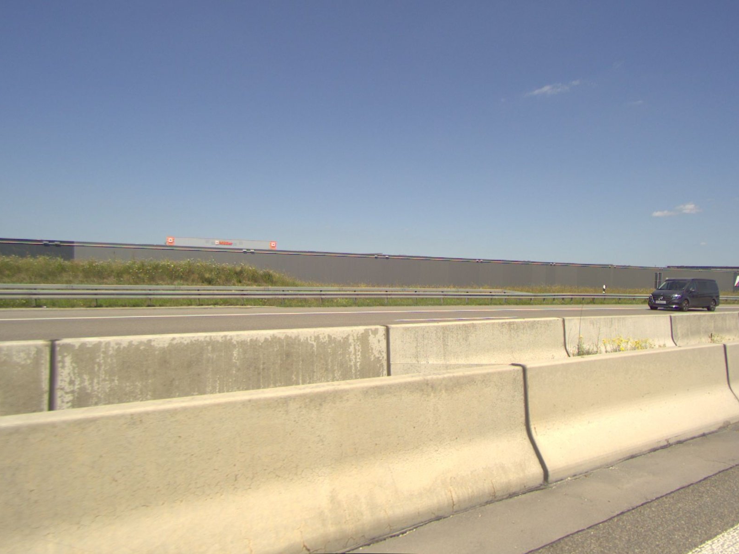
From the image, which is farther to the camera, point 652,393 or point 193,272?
point 193,272

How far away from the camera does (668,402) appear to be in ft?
15.2

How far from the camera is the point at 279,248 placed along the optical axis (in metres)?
67.1

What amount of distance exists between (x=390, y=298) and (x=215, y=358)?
76.1 feet

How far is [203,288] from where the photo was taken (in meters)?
20.3

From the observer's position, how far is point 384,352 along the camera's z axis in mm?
5781

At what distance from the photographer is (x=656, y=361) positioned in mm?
4752

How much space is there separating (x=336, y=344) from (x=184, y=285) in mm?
16621

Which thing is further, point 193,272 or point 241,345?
point 193,272

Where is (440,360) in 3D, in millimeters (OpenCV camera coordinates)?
(963, 1091, 6164)

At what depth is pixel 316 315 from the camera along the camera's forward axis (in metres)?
15.6

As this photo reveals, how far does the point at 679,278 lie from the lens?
29.6m

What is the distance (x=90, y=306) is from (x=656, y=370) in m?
18.9

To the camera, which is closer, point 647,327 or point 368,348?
point 368,348

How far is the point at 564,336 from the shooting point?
25.0 feet

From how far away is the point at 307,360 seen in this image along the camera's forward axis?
16.9 ft

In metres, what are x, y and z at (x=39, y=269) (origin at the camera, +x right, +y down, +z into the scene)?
(-14.48, -0.31, 19.76)

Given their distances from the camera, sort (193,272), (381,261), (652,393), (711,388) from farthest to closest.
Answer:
(381,261)
(193,272)
(711,388)
(652,393)

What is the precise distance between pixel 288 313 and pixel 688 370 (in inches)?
508

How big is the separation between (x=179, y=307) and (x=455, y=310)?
1155 cm

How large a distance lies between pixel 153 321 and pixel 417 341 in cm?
940

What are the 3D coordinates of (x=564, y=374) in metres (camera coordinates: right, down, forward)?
(1.67, 0.81, 3.93)

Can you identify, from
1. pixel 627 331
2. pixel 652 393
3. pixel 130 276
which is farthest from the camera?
pixel 130 276
